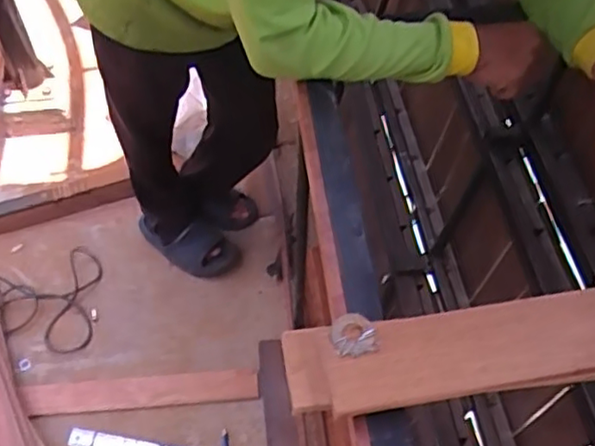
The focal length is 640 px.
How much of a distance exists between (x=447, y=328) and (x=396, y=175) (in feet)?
3.037

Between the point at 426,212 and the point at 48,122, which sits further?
the point at 48,122

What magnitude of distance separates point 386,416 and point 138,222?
1199 millimetres

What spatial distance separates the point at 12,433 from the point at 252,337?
0.533 meters

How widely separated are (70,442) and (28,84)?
1.030 meters

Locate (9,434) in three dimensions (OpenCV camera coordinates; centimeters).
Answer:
(-59.1, 43.5, 129.4)

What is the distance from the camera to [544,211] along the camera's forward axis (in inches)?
36.65

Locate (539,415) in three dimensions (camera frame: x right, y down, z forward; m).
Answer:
(0.350, 0.278, 0.939)

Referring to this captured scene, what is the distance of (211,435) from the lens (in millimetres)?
1290

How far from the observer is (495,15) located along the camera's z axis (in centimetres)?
82.2

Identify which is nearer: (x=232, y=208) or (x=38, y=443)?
(x=38, y=443)

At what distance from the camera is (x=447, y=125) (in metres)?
1.274

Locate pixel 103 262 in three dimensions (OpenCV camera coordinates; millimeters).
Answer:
(-467, 96, 1529)

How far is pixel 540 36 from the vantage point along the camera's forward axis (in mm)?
772

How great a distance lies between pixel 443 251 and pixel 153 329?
26.85 inches

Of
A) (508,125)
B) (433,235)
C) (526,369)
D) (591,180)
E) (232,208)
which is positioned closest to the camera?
(526,369)

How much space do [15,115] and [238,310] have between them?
0.842 metres

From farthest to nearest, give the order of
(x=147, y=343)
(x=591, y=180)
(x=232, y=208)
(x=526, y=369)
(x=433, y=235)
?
1. (x=232, y=208)
2. (x=147, y=343)
3. (x=433, y=235)
4. (x=591, y=180)
5. (x=526, y=369)

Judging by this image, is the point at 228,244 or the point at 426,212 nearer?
the point at 426,212

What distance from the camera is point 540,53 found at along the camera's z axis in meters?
0.770

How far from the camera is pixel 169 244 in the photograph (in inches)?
59.63

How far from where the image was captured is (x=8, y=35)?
1639 millimetres

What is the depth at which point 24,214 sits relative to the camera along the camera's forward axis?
158.3 centimetres
